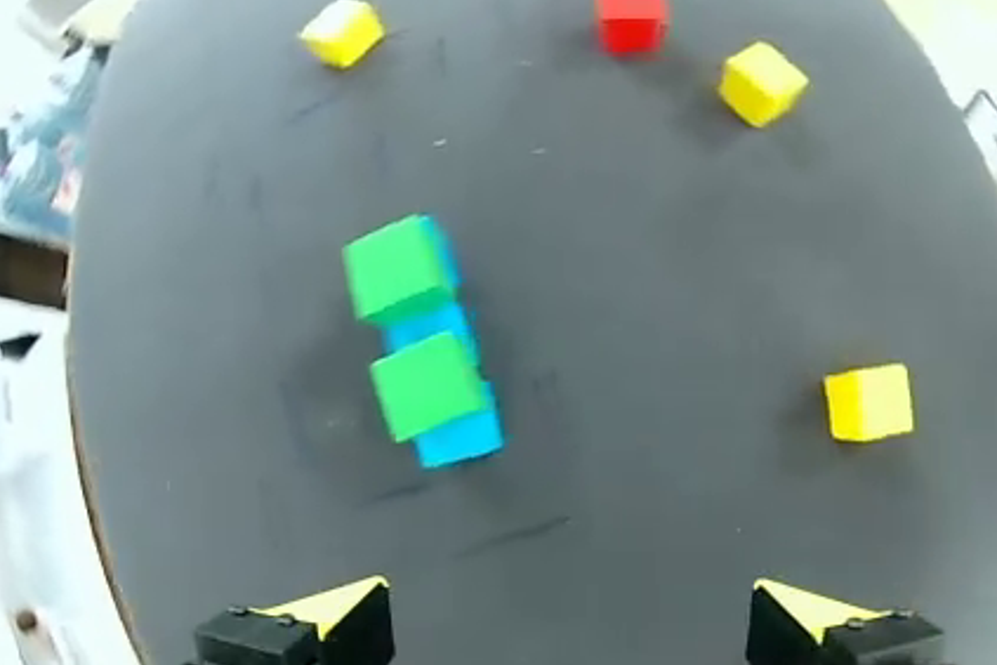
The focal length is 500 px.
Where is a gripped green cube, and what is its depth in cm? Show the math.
Location: (430, 383)
Edges: (410, 344), (443, 423)
Span in pixels = √((443 − 410)² + (423 − 344)²) = 86 px
Real span ≈ 3.0 cm
Depth = focal length × real span ÷ span in pixels = 500 × 3.0 ÷ 86 = 17.4 cm
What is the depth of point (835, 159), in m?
0.223
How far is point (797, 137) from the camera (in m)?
0.224
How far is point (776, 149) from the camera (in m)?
0.224
